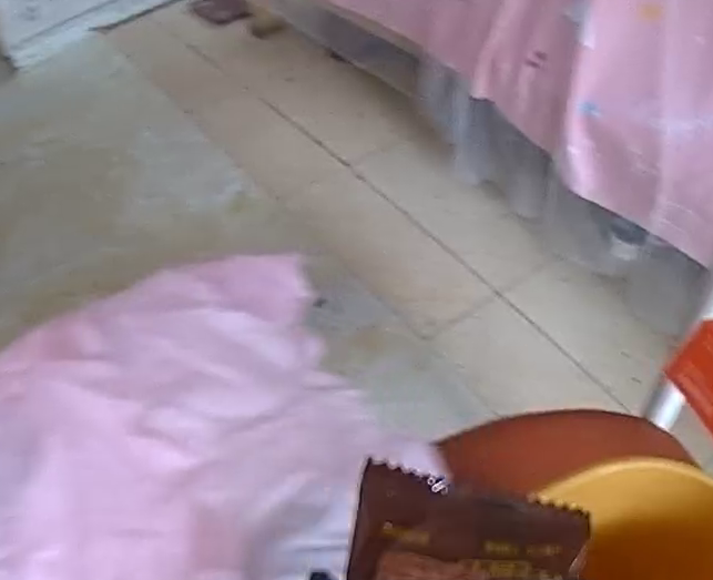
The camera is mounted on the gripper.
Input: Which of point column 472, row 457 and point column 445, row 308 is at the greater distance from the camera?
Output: point column 445, row 308
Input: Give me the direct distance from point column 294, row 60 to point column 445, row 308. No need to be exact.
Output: 3ft
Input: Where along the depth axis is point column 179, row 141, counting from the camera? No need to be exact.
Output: 6ft
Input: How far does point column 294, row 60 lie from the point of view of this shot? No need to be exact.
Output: 6ft
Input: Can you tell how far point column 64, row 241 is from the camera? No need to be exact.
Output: 5ft
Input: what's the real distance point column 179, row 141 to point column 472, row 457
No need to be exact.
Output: 4ft
